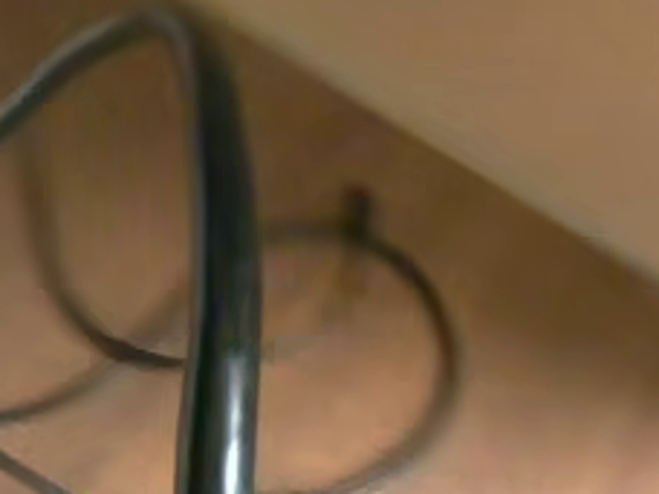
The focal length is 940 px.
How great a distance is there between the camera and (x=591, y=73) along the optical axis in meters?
0.473

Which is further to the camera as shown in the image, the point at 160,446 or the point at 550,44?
the point at 550,44

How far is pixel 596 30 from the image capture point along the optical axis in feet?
1.490

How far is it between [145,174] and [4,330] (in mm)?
117

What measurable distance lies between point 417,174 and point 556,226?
0.082 m

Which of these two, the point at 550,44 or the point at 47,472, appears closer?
the point at 47,472

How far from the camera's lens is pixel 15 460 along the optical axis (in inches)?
16.26

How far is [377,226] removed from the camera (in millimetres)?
517

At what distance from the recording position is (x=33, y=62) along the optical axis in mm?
529

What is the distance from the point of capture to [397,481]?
0.447 metres

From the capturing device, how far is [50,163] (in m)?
0.496

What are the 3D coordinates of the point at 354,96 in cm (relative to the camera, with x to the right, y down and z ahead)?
(1.3, -8.8, 56.0)

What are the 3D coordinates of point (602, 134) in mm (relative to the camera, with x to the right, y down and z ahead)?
(136, -57, 494)

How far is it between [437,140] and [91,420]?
0.837 ft

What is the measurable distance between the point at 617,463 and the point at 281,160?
233 millimetres

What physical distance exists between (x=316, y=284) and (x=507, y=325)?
4.00 inches

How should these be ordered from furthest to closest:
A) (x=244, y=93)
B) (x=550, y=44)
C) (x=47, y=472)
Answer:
(x=244, y=93)
(x=550, y=44)
(x=47, y=472)

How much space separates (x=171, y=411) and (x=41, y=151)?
6.51 inches

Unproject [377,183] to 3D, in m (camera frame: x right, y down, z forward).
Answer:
(0.025, -0.035, 0.532)

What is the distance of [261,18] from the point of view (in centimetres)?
56.2

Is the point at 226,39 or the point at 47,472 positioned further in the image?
the point at 226,39

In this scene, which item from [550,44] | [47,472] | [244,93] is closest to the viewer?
[47,472]

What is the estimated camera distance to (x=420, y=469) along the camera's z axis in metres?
0.452
